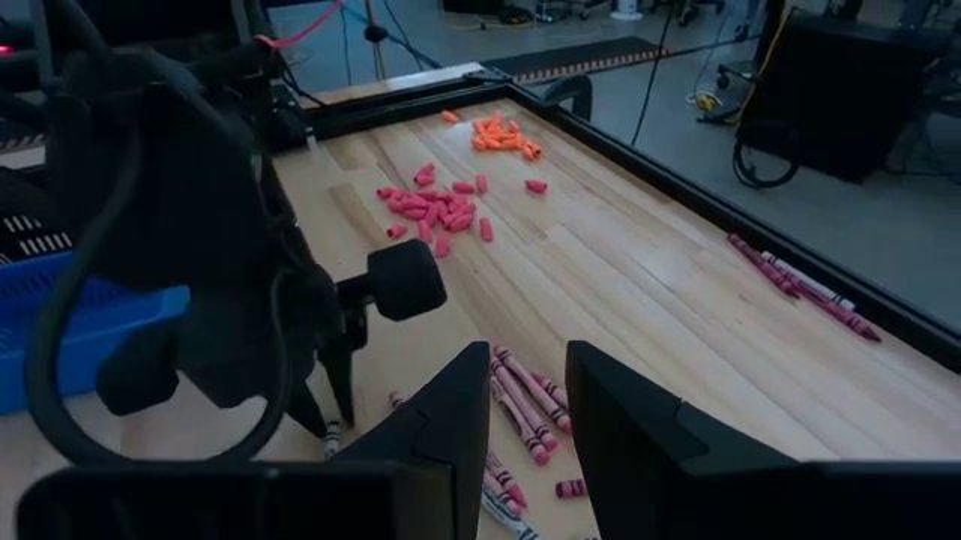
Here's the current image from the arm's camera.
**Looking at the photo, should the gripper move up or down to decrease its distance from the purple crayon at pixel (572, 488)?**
down

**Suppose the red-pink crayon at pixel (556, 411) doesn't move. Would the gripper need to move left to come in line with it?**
no

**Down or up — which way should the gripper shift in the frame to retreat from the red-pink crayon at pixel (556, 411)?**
up

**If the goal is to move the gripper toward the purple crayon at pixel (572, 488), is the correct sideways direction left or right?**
right

